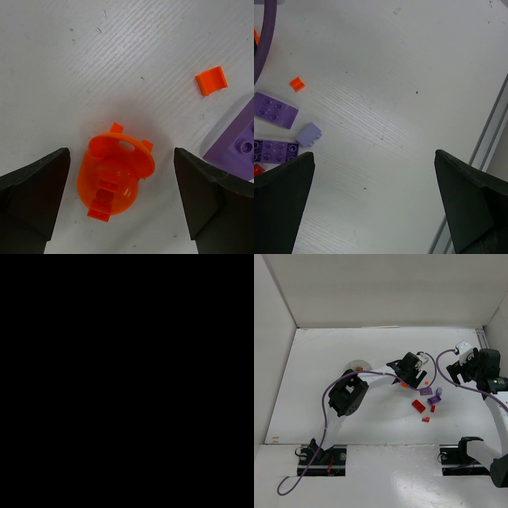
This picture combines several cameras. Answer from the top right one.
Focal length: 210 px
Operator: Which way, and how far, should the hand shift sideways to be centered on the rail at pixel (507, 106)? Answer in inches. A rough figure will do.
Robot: 11 inches right, more or less.
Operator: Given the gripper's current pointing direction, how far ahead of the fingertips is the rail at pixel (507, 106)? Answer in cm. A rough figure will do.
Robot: 25 centimeters along the approach axis.
